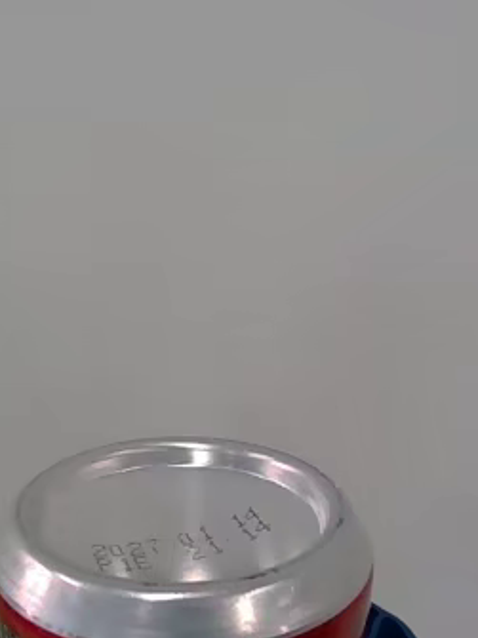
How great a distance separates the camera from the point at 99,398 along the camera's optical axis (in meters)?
0.270

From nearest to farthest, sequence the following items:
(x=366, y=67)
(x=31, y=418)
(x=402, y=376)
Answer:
(x=366, y=67), (x=402, y=376), (x=31, y=418)

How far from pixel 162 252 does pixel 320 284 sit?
52 millimetres

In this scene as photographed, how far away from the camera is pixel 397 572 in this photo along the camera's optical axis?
27.2 cm

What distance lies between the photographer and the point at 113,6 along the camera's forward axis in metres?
0.225

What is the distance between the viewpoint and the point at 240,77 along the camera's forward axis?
224 mm

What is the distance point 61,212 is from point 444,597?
0.631ft

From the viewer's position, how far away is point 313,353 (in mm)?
249

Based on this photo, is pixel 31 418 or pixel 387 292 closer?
pixel 387 292

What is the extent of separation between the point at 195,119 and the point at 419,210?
0.072 meters

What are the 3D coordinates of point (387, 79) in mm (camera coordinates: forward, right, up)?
(218, 41, 67)

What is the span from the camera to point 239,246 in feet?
0.793

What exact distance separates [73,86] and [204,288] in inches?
2.97

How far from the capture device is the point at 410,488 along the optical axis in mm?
259

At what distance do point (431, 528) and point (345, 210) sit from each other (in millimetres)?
115

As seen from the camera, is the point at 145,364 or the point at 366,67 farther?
the point at 145,364

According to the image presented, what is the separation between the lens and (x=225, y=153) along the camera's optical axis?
0.232 meters

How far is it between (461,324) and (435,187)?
0.141 ft

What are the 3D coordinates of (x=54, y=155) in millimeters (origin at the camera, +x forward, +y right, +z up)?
(243, -60, 53)

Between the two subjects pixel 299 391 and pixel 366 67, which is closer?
pixel 366 67

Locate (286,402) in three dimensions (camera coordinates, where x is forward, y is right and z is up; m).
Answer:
(0.256, 0.016, -0.029)

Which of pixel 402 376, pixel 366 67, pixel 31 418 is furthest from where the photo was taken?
pixel 31 418

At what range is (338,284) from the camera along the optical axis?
240 mm
